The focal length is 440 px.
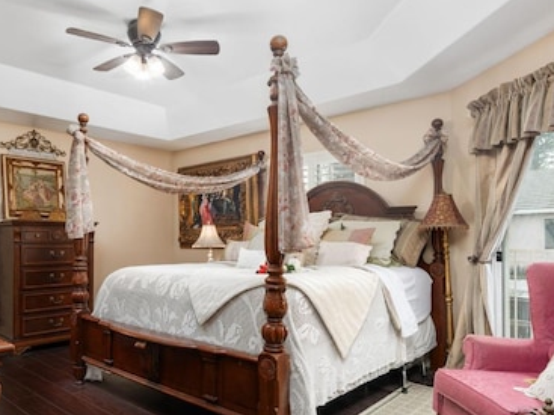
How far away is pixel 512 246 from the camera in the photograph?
379 centimetres

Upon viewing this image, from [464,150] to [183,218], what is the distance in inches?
150

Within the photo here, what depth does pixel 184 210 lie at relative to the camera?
21.0 feet

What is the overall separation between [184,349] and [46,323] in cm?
260

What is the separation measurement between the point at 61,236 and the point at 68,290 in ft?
2.07

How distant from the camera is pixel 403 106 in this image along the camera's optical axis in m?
4.66

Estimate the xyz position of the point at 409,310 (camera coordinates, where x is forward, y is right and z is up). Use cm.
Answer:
(354, 100, -81)

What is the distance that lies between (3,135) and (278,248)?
4108 mm

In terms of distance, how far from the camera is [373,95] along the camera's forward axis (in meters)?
4.46

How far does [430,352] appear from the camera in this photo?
4.05 meters

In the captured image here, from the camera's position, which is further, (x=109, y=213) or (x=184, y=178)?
(x=109, y=213)

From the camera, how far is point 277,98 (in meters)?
2.46

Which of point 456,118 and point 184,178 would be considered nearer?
point 184,178

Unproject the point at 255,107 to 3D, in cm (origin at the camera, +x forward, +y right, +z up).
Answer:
(513, -28, 114)

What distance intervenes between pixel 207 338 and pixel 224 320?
0.19 metres

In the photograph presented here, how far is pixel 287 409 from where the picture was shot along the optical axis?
232 cm

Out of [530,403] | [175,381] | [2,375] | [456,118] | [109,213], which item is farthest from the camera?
[109,213]

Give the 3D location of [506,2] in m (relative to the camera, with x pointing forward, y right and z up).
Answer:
(2.96, 1.34, 1.22)

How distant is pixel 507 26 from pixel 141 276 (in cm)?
309

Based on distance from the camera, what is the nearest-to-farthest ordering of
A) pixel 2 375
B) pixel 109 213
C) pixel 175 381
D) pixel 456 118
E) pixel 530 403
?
1. pixel 530 403
2. pixel 175 381
3. pixel 2 375
4. pixel 456 118
5. pixel 109 213

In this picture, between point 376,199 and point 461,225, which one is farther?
point 376,199

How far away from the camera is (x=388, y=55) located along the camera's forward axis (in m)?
4.11

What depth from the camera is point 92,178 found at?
219 inches
